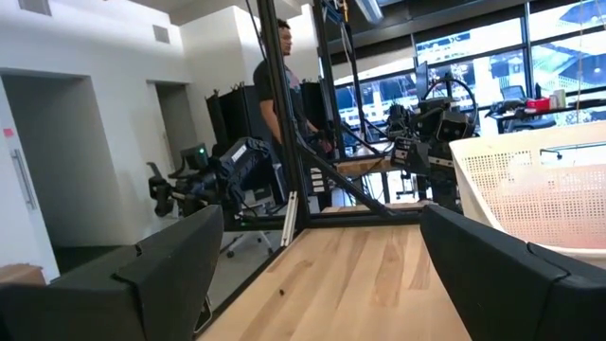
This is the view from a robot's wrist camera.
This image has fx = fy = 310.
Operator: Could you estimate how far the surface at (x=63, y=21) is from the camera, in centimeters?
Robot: 307.1 cm
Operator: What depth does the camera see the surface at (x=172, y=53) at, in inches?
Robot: 166.8 in
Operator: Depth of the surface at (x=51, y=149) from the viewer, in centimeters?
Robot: 342.7 cm
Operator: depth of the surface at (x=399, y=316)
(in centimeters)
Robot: 42.5 cm
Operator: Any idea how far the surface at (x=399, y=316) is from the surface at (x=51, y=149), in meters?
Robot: 4.221 m
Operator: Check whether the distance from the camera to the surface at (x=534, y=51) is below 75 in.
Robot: no
